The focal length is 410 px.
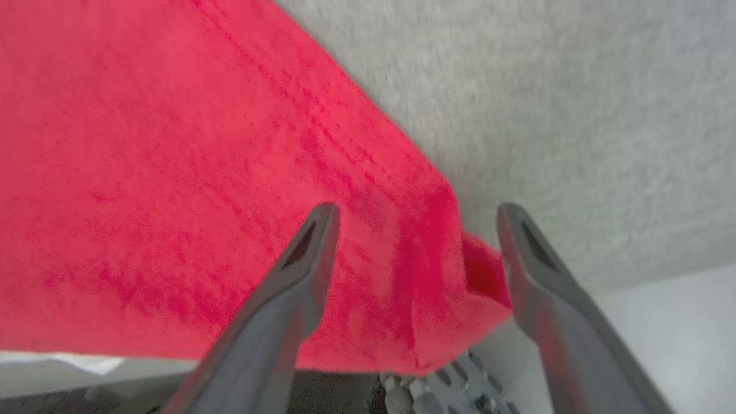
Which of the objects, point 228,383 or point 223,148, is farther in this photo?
point 223,148

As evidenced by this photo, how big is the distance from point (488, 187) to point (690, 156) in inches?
2.40

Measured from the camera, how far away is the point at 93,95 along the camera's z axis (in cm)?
13.1

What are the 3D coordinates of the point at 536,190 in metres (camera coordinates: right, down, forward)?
(0.052, -0.005, 0.121)

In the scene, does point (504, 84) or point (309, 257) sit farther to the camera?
point (504, 84)

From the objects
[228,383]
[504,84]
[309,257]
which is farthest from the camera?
[504,84]

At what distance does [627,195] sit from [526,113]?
41mm

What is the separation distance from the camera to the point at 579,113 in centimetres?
11.3

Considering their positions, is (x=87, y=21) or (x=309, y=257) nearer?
(x=309, y=257)

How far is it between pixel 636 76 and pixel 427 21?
62 millimetres

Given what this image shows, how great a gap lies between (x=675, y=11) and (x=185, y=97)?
0.15m

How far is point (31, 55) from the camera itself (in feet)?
0.42

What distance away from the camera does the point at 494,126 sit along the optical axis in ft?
0.39

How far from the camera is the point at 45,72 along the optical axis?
0.420ft

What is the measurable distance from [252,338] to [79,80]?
11.1cm

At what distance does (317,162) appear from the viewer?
124mm

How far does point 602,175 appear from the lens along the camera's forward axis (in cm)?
11.7

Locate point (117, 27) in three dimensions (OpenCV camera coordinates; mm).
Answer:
(-76, -55, 127)

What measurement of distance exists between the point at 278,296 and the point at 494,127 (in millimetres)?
79

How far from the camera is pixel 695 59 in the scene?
10.2 centimetres

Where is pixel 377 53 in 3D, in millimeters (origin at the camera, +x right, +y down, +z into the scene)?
(3, -45, 118)

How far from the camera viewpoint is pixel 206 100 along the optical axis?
0.13 m

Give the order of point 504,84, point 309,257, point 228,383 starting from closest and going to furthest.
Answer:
point 228,383
point 309,257
point 504,84
